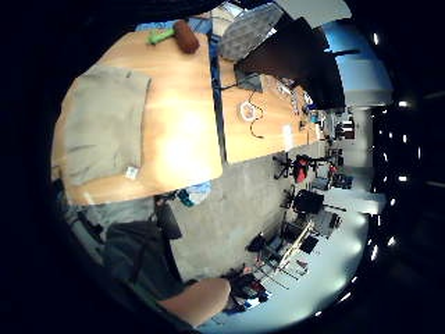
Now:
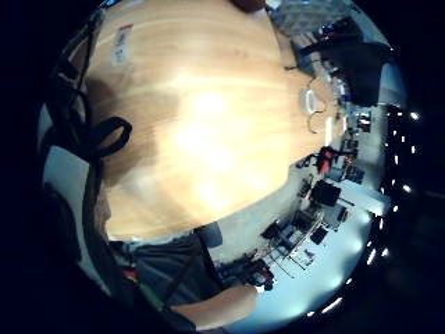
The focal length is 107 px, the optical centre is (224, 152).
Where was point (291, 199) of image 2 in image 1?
[274, 211]
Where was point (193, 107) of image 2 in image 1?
[147, 119]
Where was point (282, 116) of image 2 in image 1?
[207, 122]
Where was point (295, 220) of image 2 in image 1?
[283, 233]
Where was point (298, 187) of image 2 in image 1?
[280, 198]
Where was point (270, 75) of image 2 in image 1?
[196, 98]
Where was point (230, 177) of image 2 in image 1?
[166, 158]
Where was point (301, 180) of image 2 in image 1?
[281, 191]
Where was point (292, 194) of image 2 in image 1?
[275, 205]
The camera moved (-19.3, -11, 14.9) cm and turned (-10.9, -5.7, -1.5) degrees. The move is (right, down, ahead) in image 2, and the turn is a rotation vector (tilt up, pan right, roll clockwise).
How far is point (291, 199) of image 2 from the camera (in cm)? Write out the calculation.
Match in image 1: (274, 211)
Lens distortion: too large to triangulate
Depth ≈ 202.5 cm
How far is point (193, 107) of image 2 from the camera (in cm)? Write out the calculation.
Match in image 1: (147, 119)
Lens distortion: too large to triangulate
Depth ≈ 18.0 cm
